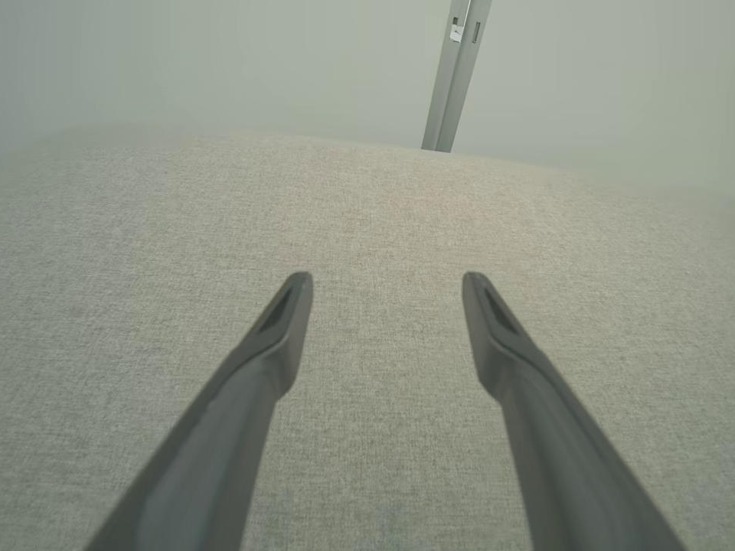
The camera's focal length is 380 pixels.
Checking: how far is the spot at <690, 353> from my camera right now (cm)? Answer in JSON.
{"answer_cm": 23.8}
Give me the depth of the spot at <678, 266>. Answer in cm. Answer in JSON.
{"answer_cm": 31.2}
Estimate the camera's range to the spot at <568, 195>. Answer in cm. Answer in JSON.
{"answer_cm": 40.1}
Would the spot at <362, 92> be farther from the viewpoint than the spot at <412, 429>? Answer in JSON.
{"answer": true}
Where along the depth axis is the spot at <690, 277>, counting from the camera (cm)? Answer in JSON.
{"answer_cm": 30.2}
